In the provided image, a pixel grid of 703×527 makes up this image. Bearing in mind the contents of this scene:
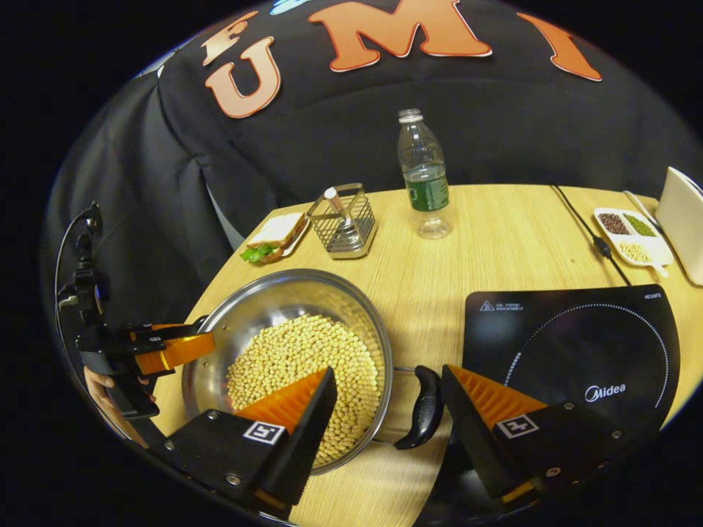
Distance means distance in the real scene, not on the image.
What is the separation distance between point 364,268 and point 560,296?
0.885ft

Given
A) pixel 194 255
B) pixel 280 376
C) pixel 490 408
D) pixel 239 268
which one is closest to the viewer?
pixel 490 408

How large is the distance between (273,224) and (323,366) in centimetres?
38.2

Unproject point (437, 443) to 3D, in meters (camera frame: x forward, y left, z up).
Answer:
(0.135, -0.068, -0.180)

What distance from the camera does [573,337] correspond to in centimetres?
12.2

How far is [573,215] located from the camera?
287 mm

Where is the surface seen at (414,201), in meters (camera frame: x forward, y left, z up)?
(0.321, -0.090, 0.103)

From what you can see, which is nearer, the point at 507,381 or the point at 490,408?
the point at 490,408

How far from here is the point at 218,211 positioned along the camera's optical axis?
76.7 centimetres

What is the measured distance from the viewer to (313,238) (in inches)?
18.60

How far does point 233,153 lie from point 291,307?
62.2 cm

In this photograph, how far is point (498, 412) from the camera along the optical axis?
0.215 ft

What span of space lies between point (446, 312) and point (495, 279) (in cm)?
8.4

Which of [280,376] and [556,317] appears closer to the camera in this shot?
[556,317]

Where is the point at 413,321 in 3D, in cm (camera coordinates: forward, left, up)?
(25.9, -7.1, -7.7)

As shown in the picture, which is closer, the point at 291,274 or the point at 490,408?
the point at 490,408

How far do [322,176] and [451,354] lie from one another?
21.11 inches

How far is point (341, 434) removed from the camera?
15.6cm

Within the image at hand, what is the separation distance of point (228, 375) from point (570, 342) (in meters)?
0.371

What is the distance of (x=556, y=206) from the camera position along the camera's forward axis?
0.319 metres

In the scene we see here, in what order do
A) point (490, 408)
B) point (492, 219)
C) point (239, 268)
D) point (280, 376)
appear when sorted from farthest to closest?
point (239, 268) > point (492, 219) > point (280, 376) > point (490, 408)

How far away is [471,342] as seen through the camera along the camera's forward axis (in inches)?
6.57

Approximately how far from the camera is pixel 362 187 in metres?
0.377
